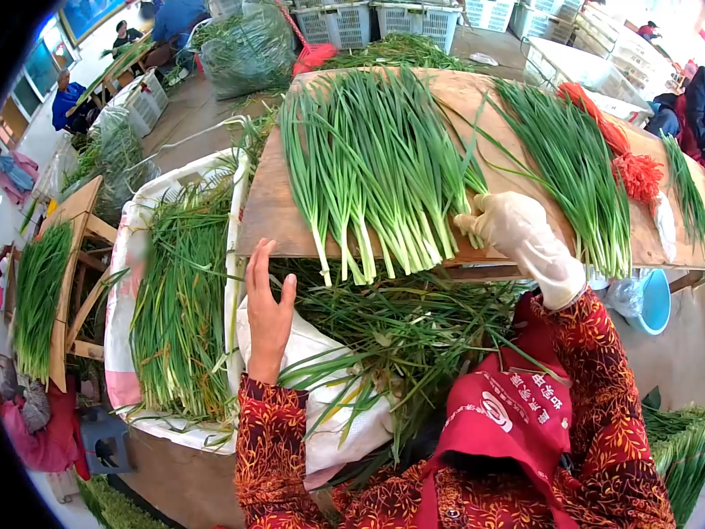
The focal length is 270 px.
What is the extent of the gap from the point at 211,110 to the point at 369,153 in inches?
59.94

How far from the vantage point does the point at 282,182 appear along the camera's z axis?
1.334 feet

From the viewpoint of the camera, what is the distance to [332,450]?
302mm

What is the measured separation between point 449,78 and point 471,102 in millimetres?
95

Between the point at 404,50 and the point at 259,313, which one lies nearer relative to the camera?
the point at 259,313

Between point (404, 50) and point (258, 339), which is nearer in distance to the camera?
point (258, 339)

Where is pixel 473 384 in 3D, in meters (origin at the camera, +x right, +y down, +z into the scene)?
(0.143, 0.148, 0.282)

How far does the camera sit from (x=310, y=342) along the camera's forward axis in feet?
1.208

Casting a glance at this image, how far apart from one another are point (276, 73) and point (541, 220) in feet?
4.895

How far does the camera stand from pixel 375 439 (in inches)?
12.75

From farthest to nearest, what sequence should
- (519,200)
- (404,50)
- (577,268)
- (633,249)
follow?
1. (404,50)
2. (633,249)
3. (519,200)
4. (577,268)

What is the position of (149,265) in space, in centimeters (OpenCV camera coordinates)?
(-65.8, 0.4, 68.6)

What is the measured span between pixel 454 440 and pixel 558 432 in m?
0.257

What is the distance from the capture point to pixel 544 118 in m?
0.378

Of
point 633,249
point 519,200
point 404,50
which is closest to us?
point 519,200

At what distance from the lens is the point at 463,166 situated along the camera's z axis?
0.339 metres

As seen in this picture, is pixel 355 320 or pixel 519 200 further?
pixel 355 320

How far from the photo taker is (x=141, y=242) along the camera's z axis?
2.265 feet

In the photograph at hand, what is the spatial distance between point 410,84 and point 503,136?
0.688 feet

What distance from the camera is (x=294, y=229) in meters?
0.379

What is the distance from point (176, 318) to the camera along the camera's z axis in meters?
0.535

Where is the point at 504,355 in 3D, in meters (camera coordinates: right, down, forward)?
(0.252, 0.156, 0.385)

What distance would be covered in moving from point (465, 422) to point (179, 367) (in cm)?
58.9
